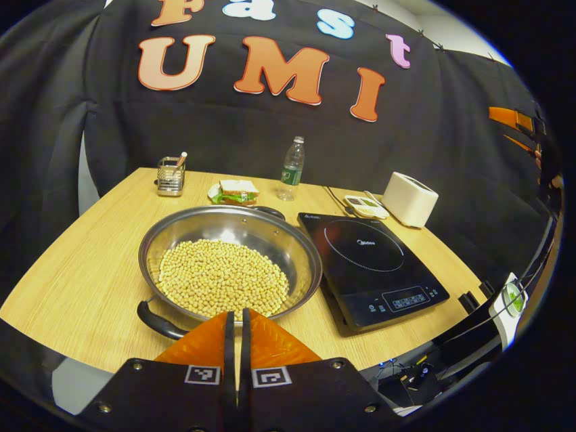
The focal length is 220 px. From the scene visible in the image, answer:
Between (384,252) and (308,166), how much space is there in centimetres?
55.1

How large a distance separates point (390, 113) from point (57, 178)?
1328 millimetres

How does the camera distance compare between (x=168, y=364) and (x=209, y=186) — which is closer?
(x=168, y=364)

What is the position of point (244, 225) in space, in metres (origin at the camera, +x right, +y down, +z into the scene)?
(-0.085, 0.022, 0.412)

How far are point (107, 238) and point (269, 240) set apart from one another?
0.320 meters

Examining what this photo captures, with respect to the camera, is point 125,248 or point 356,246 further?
point 356,246

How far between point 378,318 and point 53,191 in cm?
99.7

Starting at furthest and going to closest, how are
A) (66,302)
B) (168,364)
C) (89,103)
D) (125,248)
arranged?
(89,103)
(125,248)
(66,302)
(168,364)

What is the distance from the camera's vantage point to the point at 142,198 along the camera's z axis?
475mm

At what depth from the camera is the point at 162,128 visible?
0.696 m

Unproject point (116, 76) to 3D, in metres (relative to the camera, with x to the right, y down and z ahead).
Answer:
(-0.637, -0.646, 0.475)

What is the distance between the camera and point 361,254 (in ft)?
1.366

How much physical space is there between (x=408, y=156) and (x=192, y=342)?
103.6 cm

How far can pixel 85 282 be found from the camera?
20.3 cm

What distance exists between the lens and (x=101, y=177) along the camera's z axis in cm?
64.1

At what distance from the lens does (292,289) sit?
31.9cm

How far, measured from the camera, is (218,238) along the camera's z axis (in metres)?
0.392

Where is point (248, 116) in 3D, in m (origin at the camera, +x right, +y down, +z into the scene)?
(-0.135, -0.443, 0.753)

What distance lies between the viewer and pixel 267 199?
2.231 feet

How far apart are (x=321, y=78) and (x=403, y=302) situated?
2.722 feet

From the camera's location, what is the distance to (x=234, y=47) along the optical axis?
56.8 cm

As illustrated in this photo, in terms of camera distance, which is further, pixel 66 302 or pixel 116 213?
pixel 116 213

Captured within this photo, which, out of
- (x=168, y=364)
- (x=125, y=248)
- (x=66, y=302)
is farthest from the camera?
(x=125, y=248)
